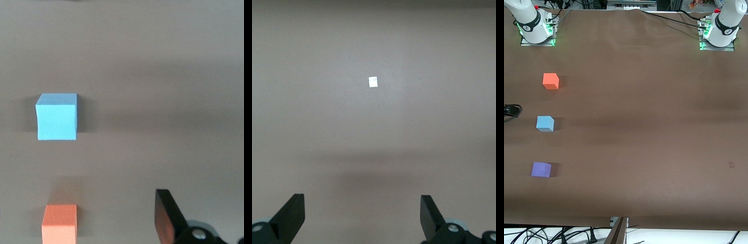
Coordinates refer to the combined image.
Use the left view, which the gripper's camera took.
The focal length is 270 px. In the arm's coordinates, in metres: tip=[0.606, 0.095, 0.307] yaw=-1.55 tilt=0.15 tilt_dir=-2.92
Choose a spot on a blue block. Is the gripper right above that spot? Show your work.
Blue block: pixel (57, 116)
Going straight down, the gripper lands at: (83, 86)
Error right in the image ≈ -0.039 m
Error up in the image ≈ -0.025 m
Image right, in the arm's axes = (cos(yaw), sin(yaw)) = (cos(-1.55), sin(-1.55)) = (0.021, -1.000)
Image up, in the arm's axes = (-sin(yaw), cos(yaw)) = (1.000, 0.021)
Move = error right × image right + error up × image up = -0.039 × (0.021, -1.000) + (-0.025) × (1.000, 0.021) = (-0.026, 0.038) m
Target = tip + move = (0.606, 0.095) + (-0.026, 0.038) = (0.580, 0.133) m
Length of the move = √((-0.026)² + 0.038²) = 0.046 m
Lined up (within 0.02 m)? 0.046 ≥ 0.02, so no
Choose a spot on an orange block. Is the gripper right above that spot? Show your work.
Orange block: pixel (59, 228)
Going straight down, the gripper lands at: (83, 86)
Error right in the image ≈ -0.050 m
Error up in the image ≈ -0.251 m
Image right, in the arm's axes = (cos(yaw), sin(yaw)) = (cos(-1.55), sin(-1.55)) = (0.021, -1.000)
Image up, in the arm's axes = (-sin(yaw), cos(yaw)) = (1.000, 0.021)
Move = error right × image right + error up × image up = -0.050 × (0.021, -1.000) + (-0.251) × (1.000, 0.021) = (-0.252, 0.045) m
Target = tip + move = (0.606, 0.095) + (-0.252, 0.045) = (0.354, 0.140) m
Length of the move = √((-0.252)² + 0.045²) = 0.256 m
Lined up (within 0.02 m)? 0.256 ≥ 0.02, so no
